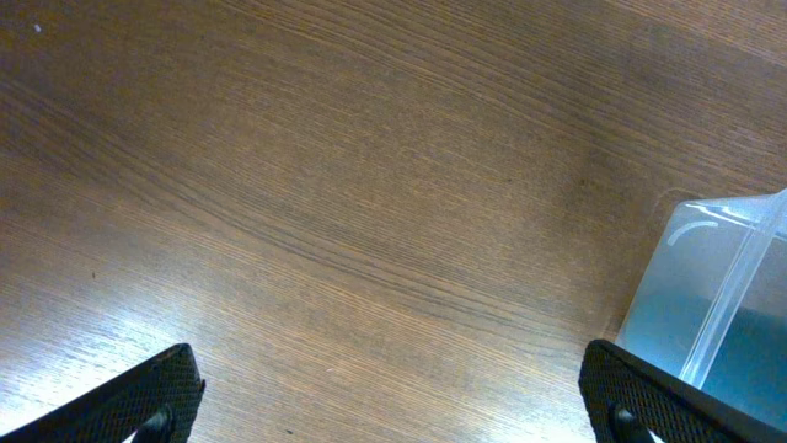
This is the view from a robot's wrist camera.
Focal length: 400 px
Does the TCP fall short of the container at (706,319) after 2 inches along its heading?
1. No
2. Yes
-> 2.
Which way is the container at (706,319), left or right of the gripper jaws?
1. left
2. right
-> 2.
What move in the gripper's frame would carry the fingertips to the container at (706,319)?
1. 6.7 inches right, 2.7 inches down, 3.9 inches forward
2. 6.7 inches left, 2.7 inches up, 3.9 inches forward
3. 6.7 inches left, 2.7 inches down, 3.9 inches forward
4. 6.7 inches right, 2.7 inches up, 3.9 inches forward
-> 1.
